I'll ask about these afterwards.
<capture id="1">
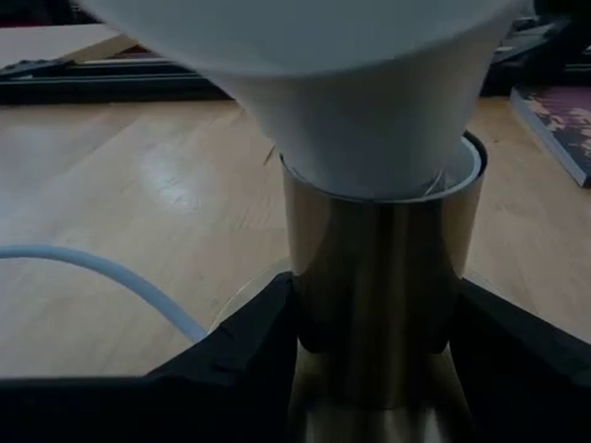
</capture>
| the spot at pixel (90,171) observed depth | 26.8 cm |
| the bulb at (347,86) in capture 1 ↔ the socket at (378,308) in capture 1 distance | 4.4 cm |
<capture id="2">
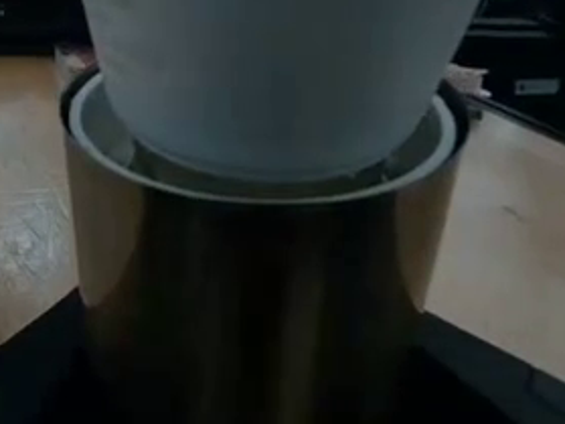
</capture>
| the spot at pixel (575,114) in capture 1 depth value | 24.7 cm |
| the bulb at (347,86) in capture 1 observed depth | 4.8 cm |
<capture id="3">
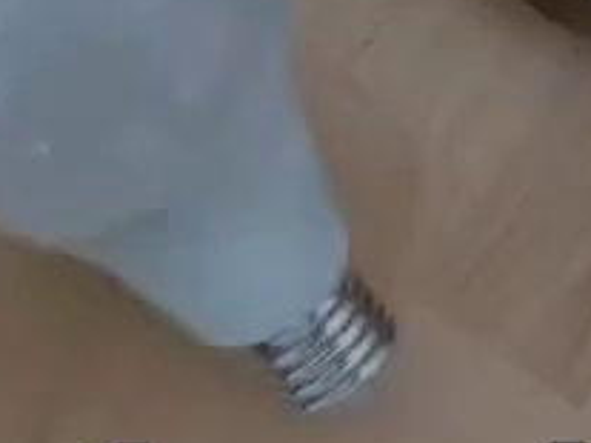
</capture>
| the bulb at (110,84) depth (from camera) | 11.6 cm |
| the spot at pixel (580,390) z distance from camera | 19.0 cm |
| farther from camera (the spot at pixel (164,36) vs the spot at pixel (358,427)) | the spot at pixel (358,427) |
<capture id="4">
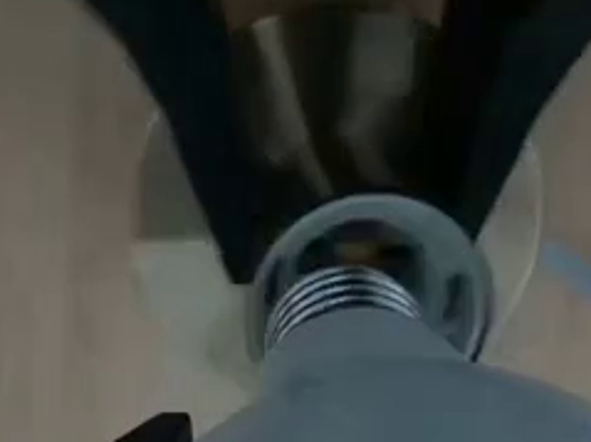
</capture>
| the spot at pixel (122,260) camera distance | 21.0 cm |
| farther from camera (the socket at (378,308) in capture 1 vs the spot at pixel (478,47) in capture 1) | the socket at (378,308) in capture 1 |
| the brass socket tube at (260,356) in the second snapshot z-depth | 6.5 cm |
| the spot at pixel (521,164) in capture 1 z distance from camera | 21.9 cm |
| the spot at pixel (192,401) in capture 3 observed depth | 17.2 cm |
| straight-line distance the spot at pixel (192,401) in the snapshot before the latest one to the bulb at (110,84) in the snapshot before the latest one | 7.5 cm |
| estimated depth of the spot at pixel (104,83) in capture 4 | 20.1 cm |
